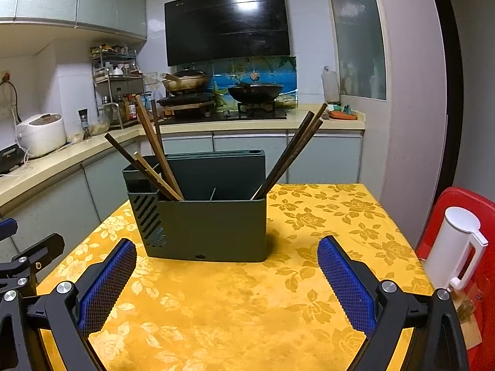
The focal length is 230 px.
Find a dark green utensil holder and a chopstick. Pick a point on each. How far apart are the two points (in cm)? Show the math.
Dark green utensil holder: pixel (217, 224), depth ≈ 32.4 cm
Chopstick: pixel (156, 180), depth ≈ 29.7 cm
Offset in the image plane ≈ 10.5 cm
Depth offset = 32.4 - 29.7 = 2.7 cm
Distance = √(offset in the image plane² + depth offset²) = √(10.5² + 2.7²) = 10.8 cm
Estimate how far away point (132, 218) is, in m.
0.50
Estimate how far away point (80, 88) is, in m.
1.13
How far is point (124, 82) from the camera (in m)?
1.42
